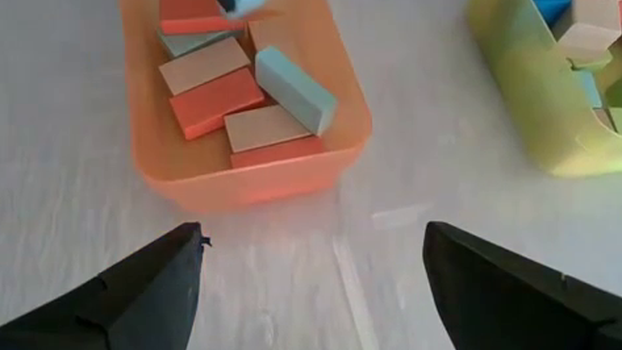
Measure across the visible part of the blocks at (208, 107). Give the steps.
Real size ≈ 5.9 cm
Edges: (178, 120), (258, 86)
Size in the image = √((258 - 178)² + (120 - 86)²) = 87 px
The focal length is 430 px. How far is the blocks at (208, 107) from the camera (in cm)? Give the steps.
Distance = focal length · real size / size in the image = 430 · 5.9 / 87 = 29.2 cm
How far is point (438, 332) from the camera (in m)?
0.25
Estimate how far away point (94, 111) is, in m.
0.31
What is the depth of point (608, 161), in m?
0.26
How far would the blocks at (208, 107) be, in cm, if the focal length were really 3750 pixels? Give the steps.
Distance = focal length · real size / size in the image = 3750 · 5.9 / 87 = 254.3 cm
